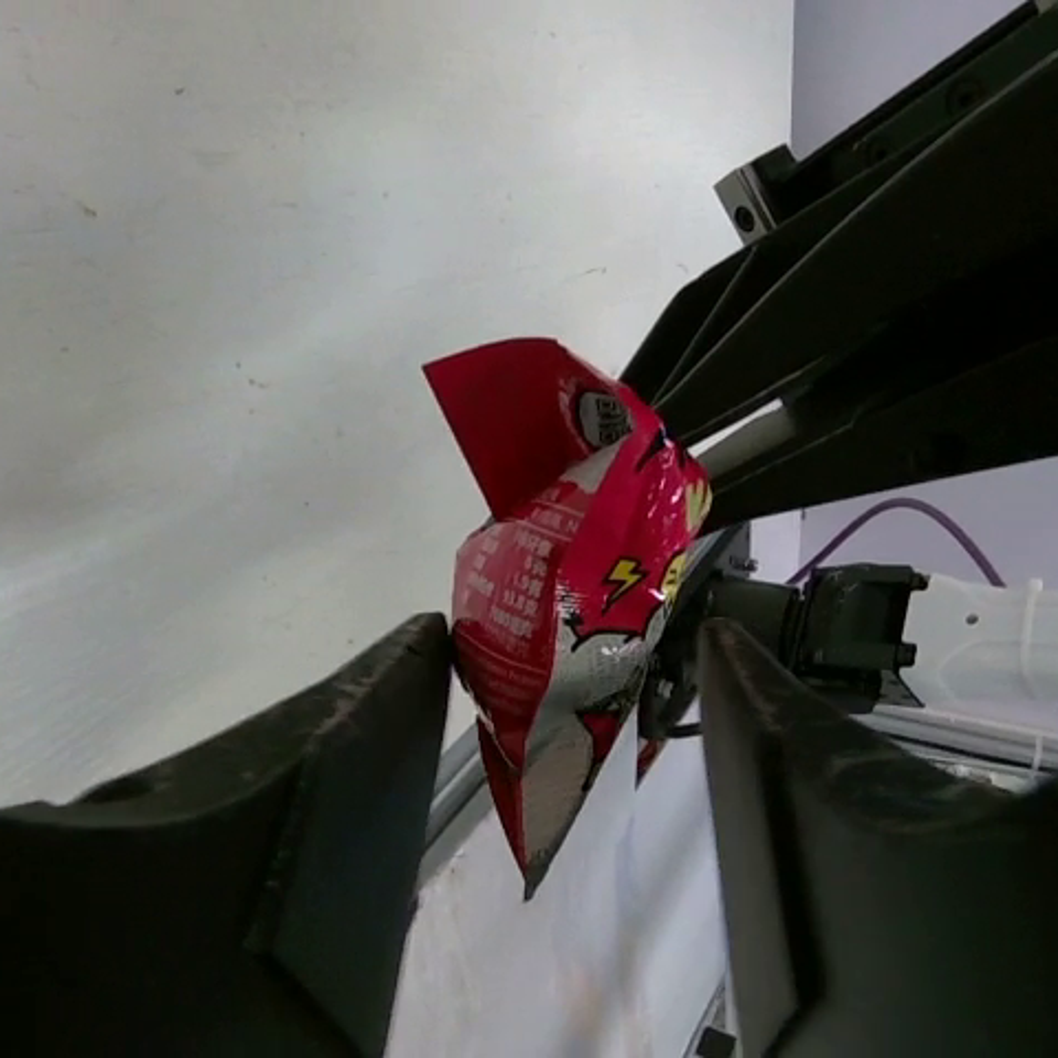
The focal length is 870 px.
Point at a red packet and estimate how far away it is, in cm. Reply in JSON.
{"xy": [567, 583], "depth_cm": 12.1}
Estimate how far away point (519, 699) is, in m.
0.13
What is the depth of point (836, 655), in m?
0.51
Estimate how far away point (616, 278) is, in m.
0.41
